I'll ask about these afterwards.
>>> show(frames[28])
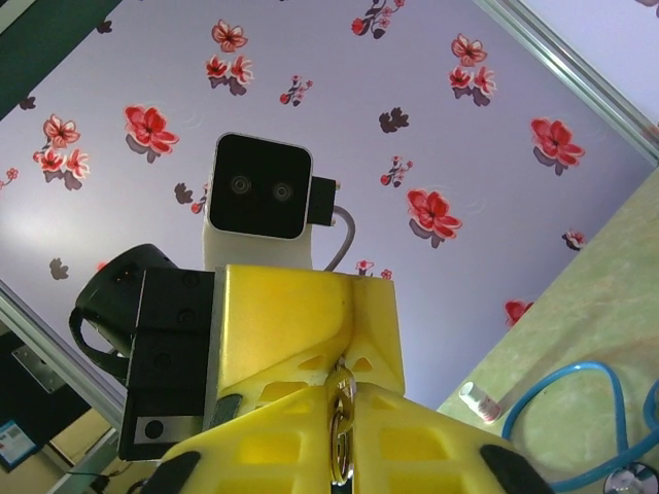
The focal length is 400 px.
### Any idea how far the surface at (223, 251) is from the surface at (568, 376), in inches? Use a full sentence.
The actual distance between the surface at (223, 251) and the surface at (568, 376) is close to 18.3 inches.

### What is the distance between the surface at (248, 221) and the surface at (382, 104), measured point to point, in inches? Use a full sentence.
From the surface at (248, 221) to the surface at (382, 104) it is 26.2 inches.

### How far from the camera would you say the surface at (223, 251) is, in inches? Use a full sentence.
The camera sees the surface at (223, 251) at a depth of 6.8 inches.

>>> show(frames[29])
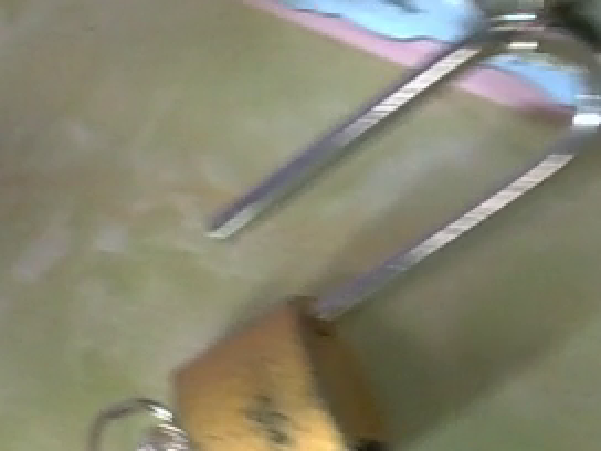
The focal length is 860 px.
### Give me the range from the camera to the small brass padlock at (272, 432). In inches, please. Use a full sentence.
Looking through the camera, the small brass padlock at (272, 432) is about 4.8 inches away.

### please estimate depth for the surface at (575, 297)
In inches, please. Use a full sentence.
The range from the camera to the surface at (575, 297) is 5.1 inches.

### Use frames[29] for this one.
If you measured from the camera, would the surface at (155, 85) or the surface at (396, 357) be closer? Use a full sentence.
From the camera's viewpoint, the closer of the surface at (155, 85) and the surface at (396, 357) is the surface at (396, 357).

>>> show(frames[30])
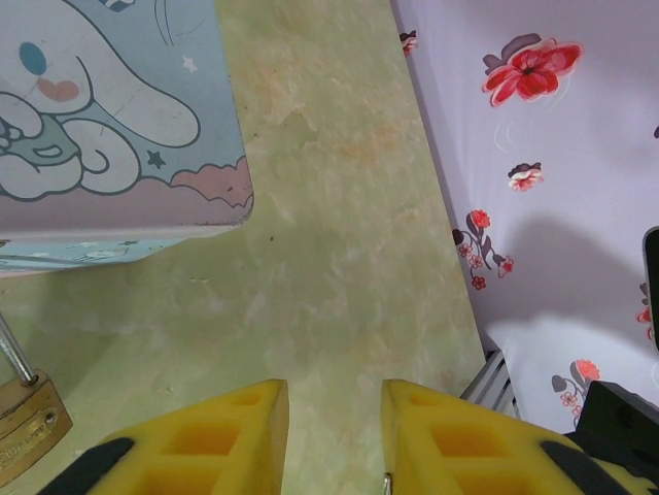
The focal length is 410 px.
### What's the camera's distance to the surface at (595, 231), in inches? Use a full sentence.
In this image, the depth of the surface at (595, 231) is roughly 20.4 inches.

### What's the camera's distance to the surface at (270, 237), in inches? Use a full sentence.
The surface at (270, 237) appears at a camera distance of 10.3 inches.

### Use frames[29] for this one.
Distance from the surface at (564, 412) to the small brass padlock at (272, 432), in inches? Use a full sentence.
The small brass padlock at (272, 432) and the surface at (564, 412) are 1.7 inches apart.

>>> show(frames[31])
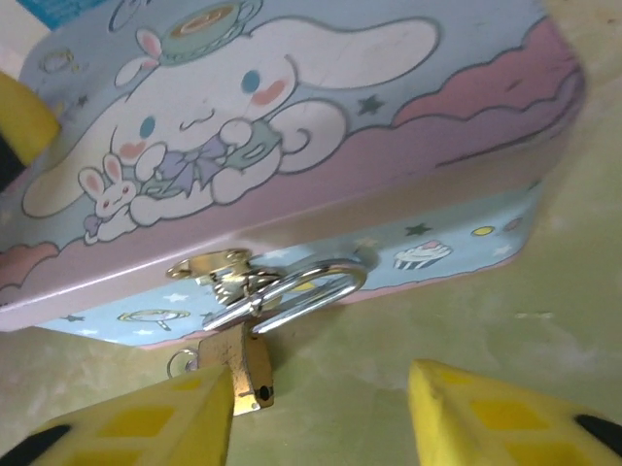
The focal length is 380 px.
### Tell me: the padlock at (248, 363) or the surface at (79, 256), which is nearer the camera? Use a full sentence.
Comparing the padlock at (248, 363) and the surface at (79, 256), the smaller distance from the camera belongs to the surface at (79, 256).

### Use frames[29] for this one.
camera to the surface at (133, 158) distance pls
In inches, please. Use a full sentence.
The distance from the camera to the surface at (133, 158) comes out to 6.5 inches.

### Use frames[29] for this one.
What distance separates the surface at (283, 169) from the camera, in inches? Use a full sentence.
The photo places the surface at (283, 169) at a depth of 5.9 inches.

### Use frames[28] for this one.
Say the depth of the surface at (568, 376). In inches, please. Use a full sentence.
The distance from the camera to the surface at (568, 376) comes out to 18.4 inches.

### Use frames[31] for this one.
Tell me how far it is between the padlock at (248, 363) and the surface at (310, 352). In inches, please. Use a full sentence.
The distance separating the padlock at (248, 363) and the surface at (310, 352) is roughly 0.9 inches.

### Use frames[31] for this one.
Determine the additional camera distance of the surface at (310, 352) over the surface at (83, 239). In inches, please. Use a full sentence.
The surface at (310, 352) is farther from the camera than the surface at (83, 239) by 1.6 inches.

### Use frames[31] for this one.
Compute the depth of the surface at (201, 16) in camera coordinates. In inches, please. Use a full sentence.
The distance from the camera to the surface at (201, 16) is 4.8 inches.

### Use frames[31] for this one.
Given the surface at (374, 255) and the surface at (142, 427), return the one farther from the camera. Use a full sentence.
Between the surface at (374, 255) and the surface at (142, 427), the object deeper in the scene is the surface at (374, 255).

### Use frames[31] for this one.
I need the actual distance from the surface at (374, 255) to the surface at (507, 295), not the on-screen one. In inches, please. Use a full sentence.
The straight-line distance between the surface at (374, 255) and the surface at (507, 295) is 2.1 inches.

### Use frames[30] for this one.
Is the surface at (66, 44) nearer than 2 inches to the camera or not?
nope

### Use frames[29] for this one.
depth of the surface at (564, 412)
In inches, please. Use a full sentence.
Relative to the camera, the surface at (564, 412) sits at a depth of 4.9 inches.

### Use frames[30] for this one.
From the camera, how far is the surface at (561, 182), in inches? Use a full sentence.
The depth of the surface at (561, 182) is 20.9 inches.

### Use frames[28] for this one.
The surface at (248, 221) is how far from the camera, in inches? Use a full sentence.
The distance between the lens and the surface at (248, 221) is 6.8 inches.

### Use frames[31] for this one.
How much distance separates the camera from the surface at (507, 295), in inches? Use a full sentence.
Relative to the camera, the surface at (507, 295) sits at a depth of 4.9 inches.

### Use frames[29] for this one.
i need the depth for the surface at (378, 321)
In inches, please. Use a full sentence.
The surface at (378, 321) lies at roughly 5.5 inches from the camera.

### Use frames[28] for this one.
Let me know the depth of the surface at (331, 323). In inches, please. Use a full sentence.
The depth of the surface at (331, 323) is 3.3 inches.

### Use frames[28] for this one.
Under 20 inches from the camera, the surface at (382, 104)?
nope

